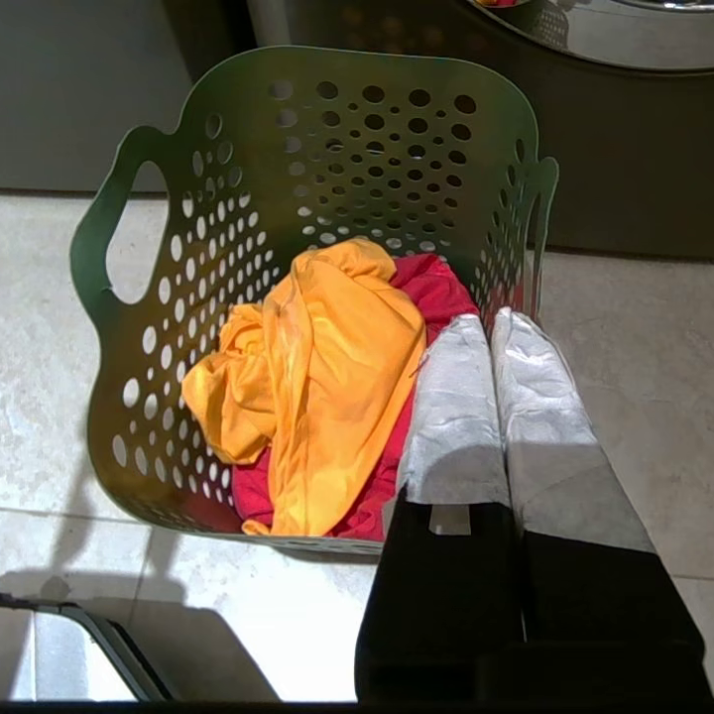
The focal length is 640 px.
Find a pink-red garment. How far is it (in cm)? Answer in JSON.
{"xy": [426, 279], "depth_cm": 66.5}
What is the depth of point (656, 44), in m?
0.514
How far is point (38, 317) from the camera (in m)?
0.740
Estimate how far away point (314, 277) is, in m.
0.591
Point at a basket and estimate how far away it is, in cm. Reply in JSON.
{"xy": [334, 145], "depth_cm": 61.1}
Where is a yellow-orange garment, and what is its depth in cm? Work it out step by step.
Pixel: (302, 383)
Opposite edges: (222, 326), (386, 441)
Size in the image = √((386 − 222)² + (441 − 326)²) = 200 px
Actual size ≈ 17.9 cm
Distance = focal length × actual size / size in the image = 640 × 17.9 / 200 = 57.3 cm
